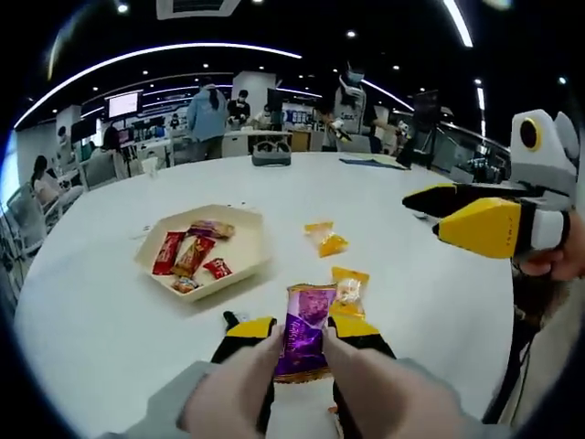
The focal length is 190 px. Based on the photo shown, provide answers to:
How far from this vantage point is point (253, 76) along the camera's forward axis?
411.6cm

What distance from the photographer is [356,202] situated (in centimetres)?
49.9

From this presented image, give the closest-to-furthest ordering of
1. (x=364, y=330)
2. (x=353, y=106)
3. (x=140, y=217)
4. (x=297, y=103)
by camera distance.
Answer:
1. (x=364, y=330)
2. (x=140, y=217)
3. (x=353, y=106)
4. (x=297, y=103)

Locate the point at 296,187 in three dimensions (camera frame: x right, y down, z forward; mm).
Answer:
(-7, -111, 552)

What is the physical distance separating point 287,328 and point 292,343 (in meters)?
0.011

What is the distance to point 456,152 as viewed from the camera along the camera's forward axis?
3557 millimetres

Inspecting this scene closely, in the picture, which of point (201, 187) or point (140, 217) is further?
point (201, 187)

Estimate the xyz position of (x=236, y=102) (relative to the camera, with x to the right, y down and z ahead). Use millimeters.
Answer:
(-1279, -2525, 3214)

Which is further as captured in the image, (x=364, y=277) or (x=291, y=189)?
(x=291, y=189)

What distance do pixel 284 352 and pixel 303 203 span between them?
1.264 ft

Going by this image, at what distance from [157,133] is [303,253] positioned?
5758 mm

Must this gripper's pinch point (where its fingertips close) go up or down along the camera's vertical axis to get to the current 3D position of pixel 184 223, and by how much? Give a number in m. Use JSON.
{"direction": "up", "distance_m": 0.056}

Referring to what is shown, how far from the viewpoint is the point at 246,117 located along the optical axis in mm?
3351

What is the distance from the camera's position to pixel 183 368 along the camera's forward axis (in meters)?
0.122

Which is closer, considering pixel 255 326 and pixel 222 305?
pixel 255 326

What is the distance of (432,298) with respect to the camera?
219mm

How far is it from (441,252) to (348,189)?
345 millimetres

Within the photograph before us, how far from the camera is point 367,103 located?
1.274 metres

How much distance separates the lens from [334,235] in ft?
1.009

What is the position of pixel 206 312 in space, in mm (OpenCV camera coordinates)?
(-105, 97, 186)

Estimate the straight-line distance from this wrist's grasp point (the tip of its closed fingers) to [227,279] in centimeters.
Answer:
10.8

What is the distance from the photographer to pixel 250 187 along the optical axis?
20.70 inches

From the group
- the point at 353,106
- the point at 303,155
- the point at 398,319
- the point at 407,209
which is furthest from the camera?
the point at 353,106

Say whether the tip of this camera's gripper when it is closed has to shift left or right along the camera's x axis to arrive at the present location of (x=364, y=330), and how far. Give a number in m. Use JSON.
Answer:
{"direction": "right", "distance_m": 0.034}

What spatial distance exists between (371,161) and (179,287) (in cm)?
117.2

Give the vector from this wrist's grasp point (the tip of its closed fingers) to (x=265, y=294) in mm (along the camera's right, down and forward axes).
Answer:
(-38, 32, 97)

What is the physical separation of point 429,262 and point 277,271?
27.2 cm
